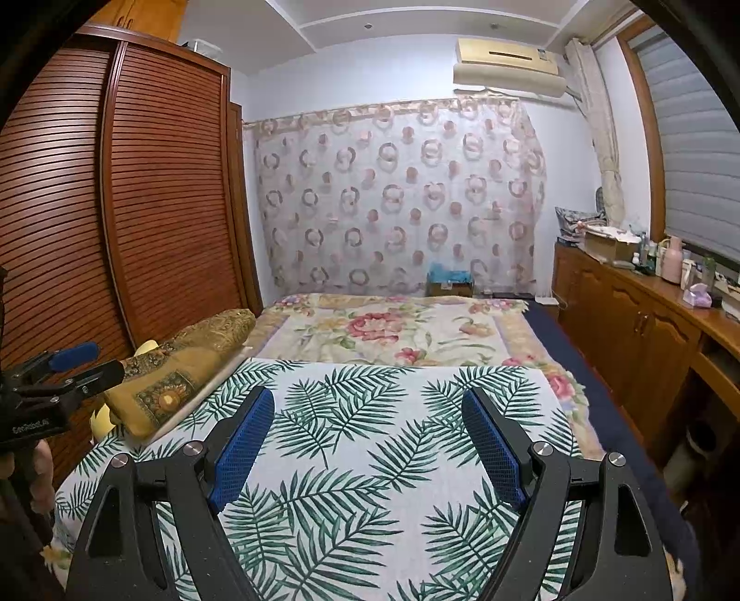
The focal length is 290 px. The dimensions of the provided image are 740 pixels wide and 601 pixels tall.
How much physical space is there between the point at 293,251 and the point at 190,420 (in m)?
2.038

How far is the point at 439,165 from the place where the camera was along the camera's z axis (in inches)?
71.42

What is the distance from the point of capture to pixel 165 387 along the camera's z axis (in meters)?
0.347

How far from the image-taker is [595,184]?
1570mm

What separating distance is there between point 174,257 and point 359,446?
1.010 meters

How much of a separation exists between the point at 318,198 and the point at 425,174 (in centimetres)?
81.9

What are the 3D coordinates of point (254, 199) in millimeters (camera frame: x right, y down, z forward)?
(-930, -974, 2087)

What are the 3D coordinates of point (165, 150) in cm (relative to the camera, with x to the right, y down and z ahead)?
(-76.4, -63.4, 74.3)

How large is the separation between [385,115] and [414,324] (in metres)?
1.583

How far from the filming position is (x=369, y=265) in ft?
7.154

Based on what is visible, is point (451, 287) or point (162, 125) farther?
point (451, 287)

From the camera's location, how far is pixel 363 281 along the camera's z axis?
7.335 feet

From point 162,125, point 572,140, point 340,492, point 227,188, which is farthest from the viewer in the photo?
point 572,140

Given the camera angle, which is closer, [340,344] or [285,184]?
[340,344]

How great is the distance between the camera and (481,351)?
0.987 meters

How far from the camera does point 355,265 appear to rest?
7.205 feet

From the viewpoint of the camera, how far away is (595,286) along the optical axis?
1.329 metres

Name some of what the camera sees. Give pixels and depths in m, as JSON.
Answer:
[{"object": "slatted wardrobe", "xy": [139, 208], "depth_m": 0.690}]
